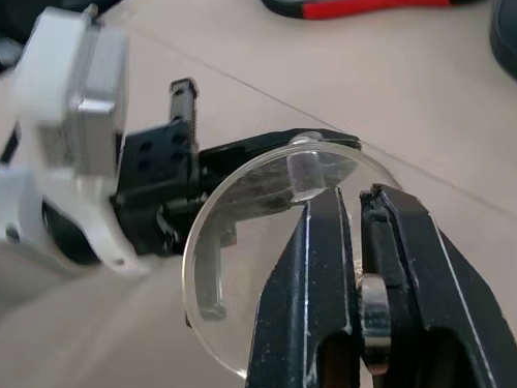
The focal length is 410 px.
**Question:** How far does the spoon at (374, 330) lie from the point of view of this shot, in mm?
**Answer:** roughly 58 millimeters

